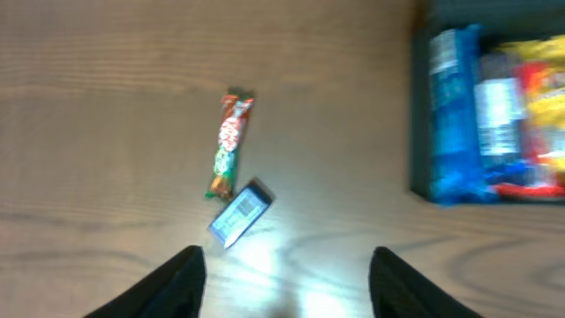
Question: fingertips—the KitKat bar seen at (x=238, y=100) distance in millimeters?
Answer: 297mm

